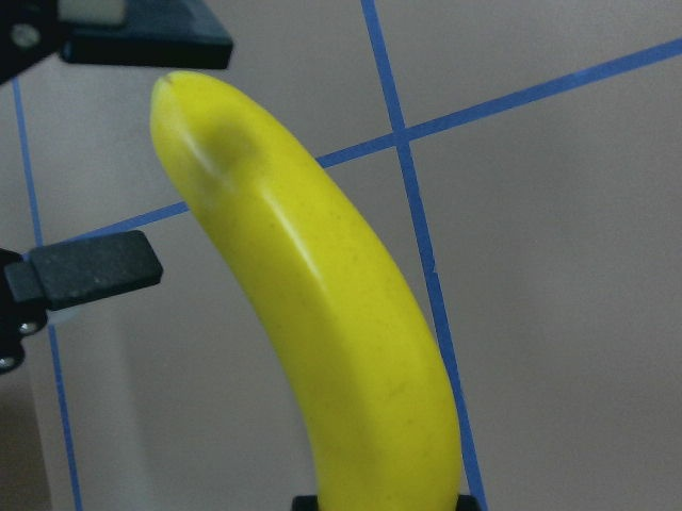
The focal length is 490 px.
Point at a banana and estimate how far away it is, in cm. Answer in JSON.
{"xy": [337, 309], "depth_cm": 11.6}
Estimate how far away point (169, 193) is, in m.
0.458
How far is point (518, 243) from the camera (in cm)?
34.4
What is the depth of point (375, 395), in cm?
11.4
